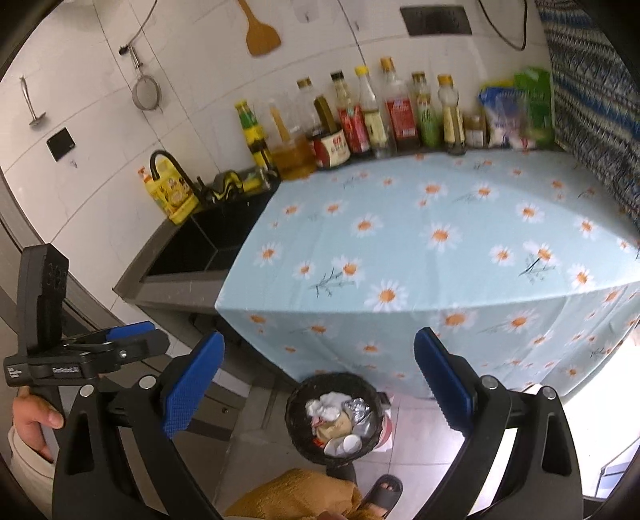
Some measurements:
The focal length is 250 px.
Input: Depth reading at the spot at <315, 298> (cm)? Answer in JSON.
Output: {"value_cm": 34.7}
Input: Please compute the straight-line distance between the spot at <255, 291> and the spot at <221, 200>. Use cm. Answer in JSON.
Output: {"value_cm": 48.4}
Input: is the spot at <221, 200> closer than 100 centimeters to the camera
Answer in JSON.
Output: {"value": true}
Input: Please report how much more distance separates the camera from the spot at <255, 291> than from the spot at <447, 292>. Use cm. Answer in JSON.
Output: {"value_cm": 12.6}
